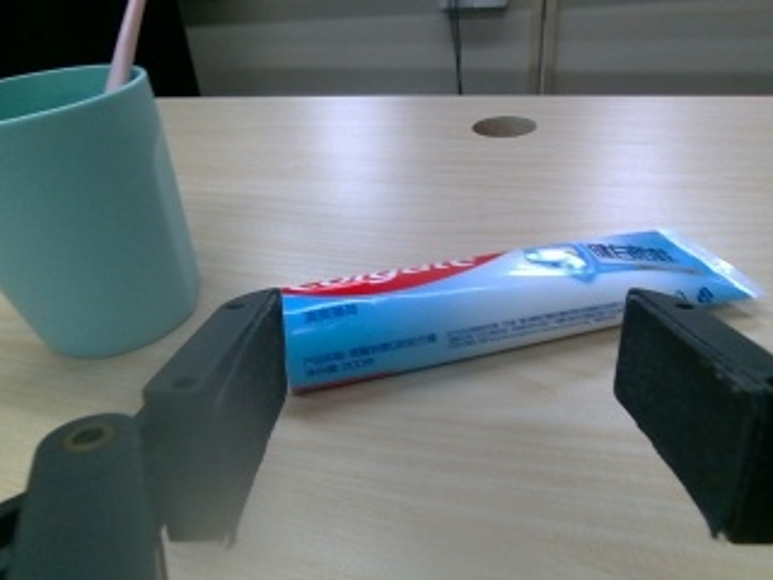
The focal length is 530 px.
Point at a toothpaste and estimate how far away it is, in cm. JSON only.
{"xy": [382, 322], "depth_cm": 18.0}
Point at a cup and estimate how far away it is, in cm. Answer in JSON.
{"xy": [30, 151], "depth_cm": 16.3}
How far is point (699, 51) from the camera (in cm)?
121.0
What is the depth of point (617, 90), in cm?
130.9
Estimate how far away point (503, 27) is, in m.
1.300
